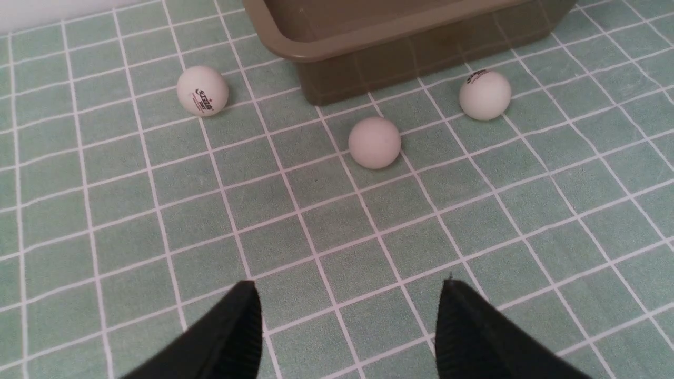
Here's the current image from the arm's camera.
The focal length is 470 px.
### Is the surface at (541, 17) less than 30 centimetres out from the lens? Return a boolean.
False

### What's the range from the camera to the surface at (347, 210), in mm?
354 millimetres.

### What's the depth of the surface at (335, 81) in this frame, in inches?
14.5 inches.

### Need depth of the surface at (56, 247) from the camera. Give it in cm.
33.7 centimetres.

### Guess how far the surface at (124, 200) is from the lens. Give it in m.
0.358 metres.

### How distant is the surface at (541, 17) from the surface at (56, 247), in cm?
41.9 centimetres.

